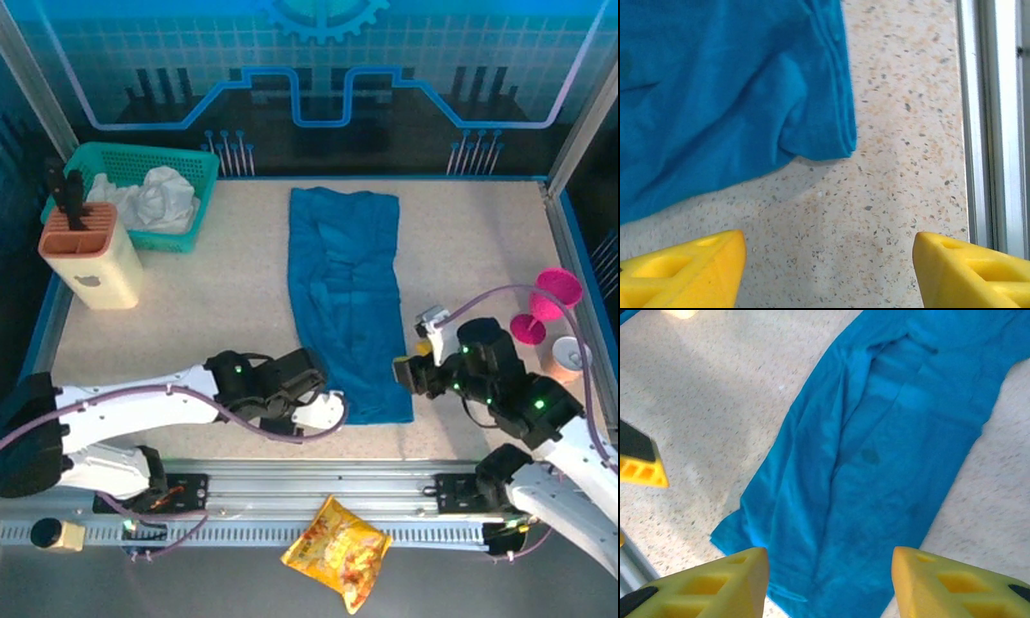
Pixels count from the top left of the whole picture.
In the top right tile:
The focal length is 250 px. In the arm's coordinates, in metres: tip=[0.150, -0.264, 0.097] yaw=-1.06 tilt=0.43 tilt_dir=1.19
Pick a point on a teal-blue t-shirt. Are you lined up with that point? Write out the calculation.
Teal-blue t-shirt: at (717, 96)
Going straight down, the gripper lands at: (862, 186)
Offset right in the image: about -0.092 m
Offset up in the image: about 0.061 m
Image right, in the arm's axes = (cos(yaw), sin(yaw)) = (cos(-1.06), sin(-1.06)) = (0.489, -0.872)
Image up, in the arm's axes = (-sin(yaw), cos(yaw)) = (0.872, 0.489)
Move = offset right * image right + offset up * image up = -0.092 * (0.489, -0.872) + 0.061 * (0.872, 0.489) = (0.008, 0.110) m
Target = tip + move = (0.150, -0.264) + (0.008, 0.110) = (0.158, -0.154) m
Length of the move = sqrt(0.008^2 + 0.110^2) = 0.110 m
Lined up (within 0.02 m)? 0.110 >= 0.02, so no
